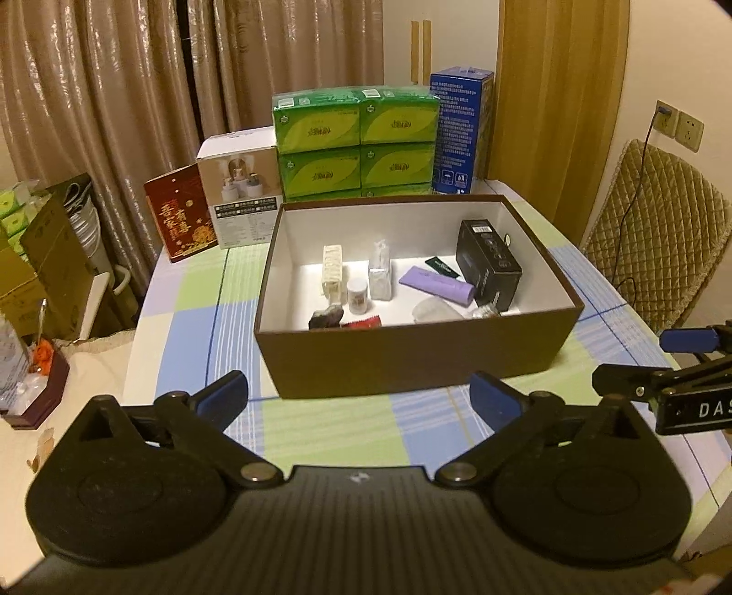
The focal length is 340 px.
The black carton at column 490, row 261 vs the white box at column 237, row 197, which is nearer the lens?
black carton
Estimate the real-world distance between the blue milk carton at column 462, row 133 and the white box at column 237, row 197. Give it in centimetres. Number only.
40.4
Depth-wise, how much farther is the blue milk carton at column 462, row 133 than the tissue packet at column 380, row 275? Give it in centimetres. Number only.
7.6
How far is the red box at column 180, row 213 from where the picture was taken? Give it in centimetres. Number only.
51.6
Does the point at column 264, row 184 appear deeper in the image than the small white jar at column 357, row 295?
Yep
